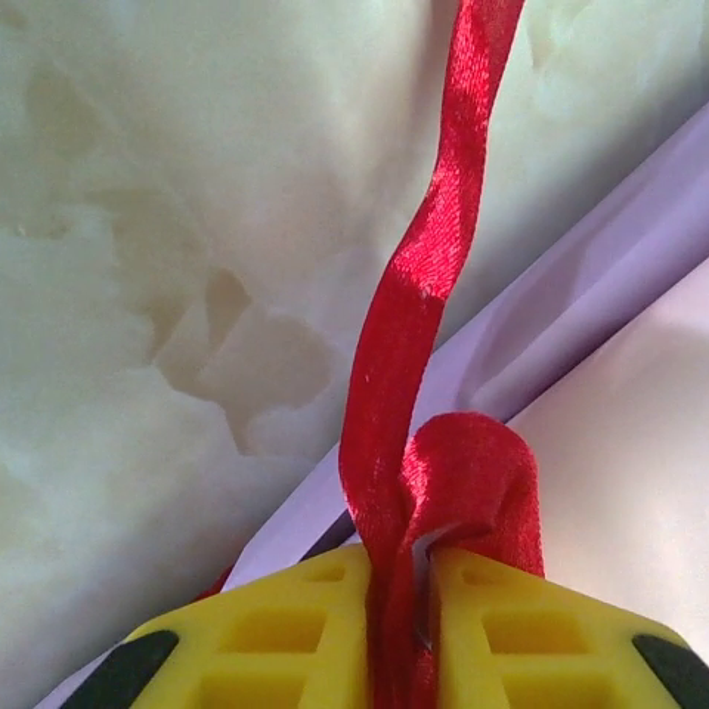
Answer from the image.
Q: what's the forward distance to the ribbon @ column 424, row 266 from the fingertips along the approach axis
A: Approx. 0.019 m.
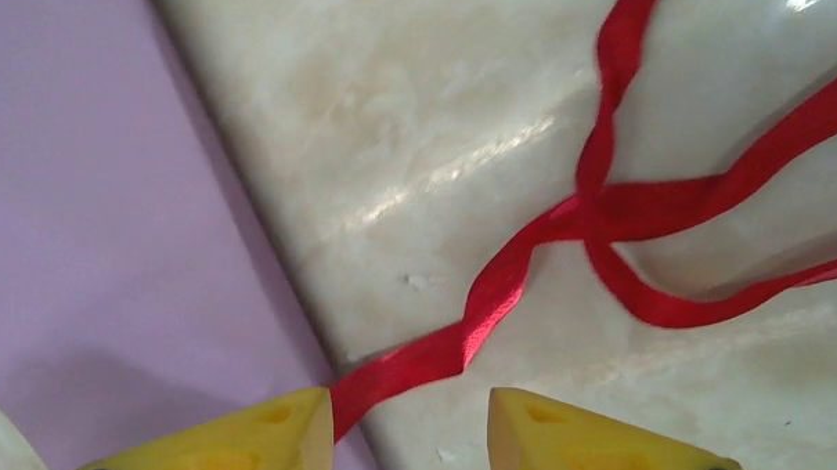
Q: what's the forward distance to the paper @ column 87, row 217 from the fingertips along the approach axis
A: Approx. 0.146 m.
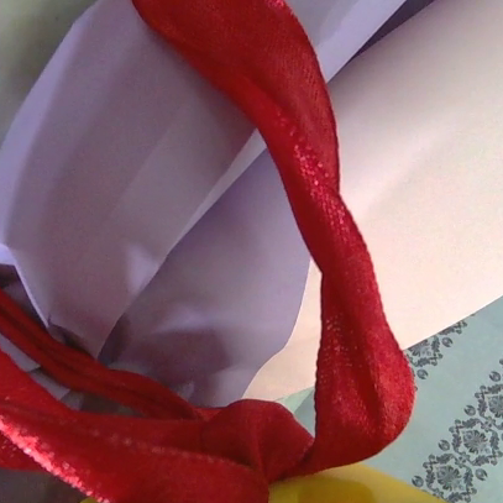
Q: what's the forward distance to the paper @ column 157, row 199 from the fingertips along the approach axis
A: Approx. 0.016 m.
